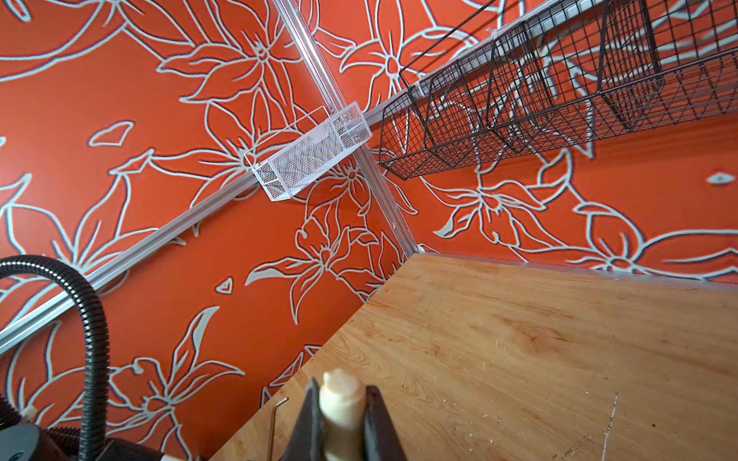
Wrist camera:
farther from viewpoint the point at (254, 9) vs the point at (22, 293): point at (254, 9)
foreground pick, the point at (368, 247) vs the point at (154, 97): point at (154, 97)
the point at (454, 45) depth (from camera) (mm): 523
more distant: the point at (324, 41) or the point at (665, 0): point at (324, 41)
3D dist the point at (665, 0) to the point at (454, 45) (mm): 256
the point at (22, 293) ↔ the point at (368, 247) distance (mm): 745
